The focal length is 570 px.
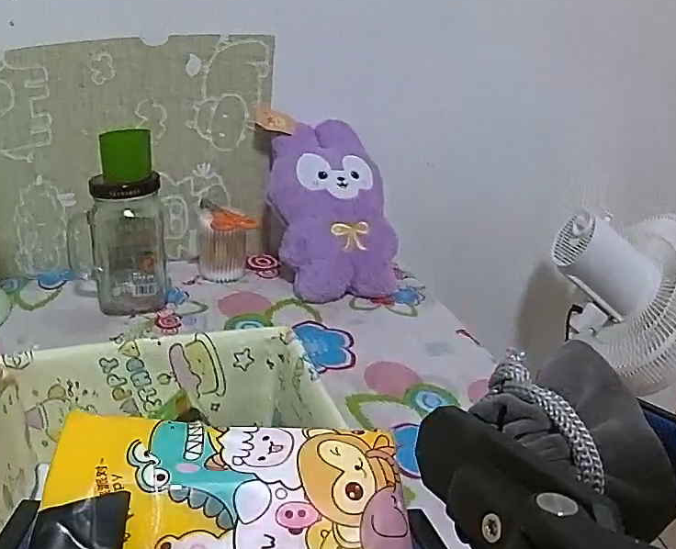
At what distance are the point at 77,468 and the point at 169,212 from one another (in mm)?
618

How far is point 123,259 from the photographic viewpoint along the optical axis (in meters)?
0.529

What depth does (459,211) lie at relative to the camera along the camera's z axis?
82.6cm

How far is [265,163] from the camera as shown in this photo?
2.296ft

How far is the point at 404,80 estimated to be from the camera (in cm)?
71.8

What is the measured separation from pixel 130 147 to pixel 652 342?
704 mm

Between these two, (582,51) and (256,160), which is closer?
(256,160)

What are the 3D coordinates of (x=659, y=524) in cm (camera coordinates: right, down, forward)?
(8.1, 5.4, 11.1)

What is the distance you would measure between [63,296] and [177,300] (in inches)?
5.38

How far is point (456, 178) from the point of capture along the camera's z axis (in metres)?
0.802

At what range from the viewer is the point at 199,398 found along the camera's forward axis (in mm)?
352

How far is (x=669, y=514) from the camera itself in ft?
0.365

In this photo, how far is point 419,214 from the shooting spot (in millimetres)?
804

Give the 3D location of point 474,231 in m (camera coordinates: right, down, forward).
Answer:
(0.209, -0.068, 0.849)

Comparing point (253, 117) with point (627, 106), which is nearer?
point (253, 117)

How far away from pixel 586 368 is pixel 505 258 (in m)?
0.786

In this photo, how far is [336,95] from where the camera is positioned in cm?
69.7

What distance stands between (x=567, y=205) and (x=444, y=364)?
511mm

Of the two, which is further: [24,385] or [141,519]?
[24,385]

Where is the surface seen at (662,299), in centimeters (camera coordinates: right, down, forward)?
(47.3, 1.6, 72.1)

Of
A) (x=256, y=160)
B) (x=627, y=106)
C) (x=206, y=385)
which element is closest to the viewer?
(x=206, y=385)

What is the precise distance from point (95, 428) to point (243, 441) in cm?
3.0

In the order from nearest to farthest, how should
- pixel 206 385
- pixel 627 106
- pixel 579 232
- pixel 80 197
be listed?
1. pixel 206 385
2. pixel 80 197
3. pixel 579 232
4. pixel 627 106
